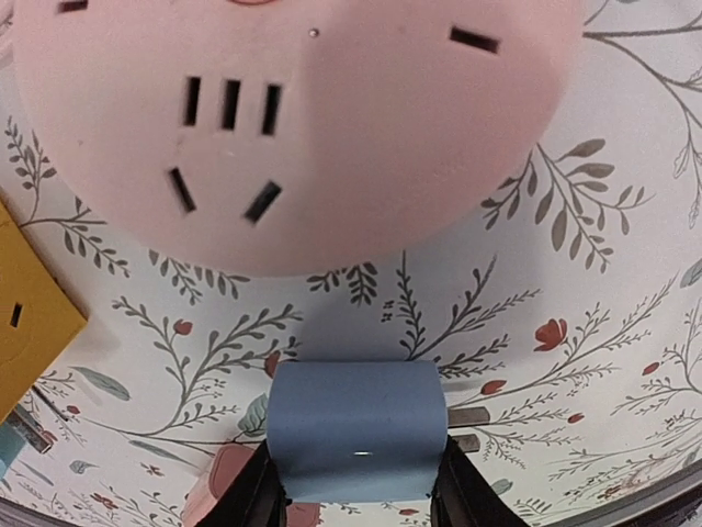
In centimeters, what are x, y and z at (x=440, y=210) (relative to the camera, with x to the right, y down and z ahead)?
(1.3, -0.8, 5.6)

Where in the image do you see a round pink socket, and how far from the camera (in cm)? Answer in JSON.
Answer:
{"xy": [329, 121], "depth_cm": 5.1}

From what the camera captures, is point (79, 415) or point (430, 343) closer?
point (430, 343)

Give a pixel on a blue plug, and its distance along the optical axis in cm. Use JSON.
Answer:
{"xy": [357, 430], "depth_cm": 8.1}

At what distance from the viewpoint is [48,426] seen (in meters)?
0.131

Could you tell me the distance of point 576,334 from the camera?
0.102 metres

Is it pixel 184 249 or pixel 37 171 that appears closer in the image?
pixel 184 249

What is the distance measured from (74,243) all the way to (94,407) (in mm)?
75

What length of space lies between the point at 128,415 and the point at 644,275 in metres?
0.189

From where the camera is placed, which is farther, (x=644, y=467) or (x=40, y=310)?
(x=644, y=467)

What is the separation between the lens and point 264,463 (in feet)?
0.256

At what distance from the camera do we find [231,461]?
0.373 feet

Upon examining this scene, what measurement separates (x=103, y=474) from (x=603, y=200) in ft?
0.798

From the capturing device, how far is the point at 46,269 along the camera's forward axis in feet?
0.305

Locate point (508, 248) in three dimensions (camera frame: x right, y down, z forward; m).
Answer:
(0.040, -0.003, 0.090)

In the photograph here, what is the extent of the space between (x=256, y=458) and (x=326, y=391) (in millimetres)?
24

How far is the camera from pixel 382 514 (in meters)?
0.145

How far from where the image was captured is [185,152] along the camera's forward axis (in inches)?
2.07

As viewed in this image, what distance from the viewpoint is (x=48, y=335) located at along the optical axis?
82mm
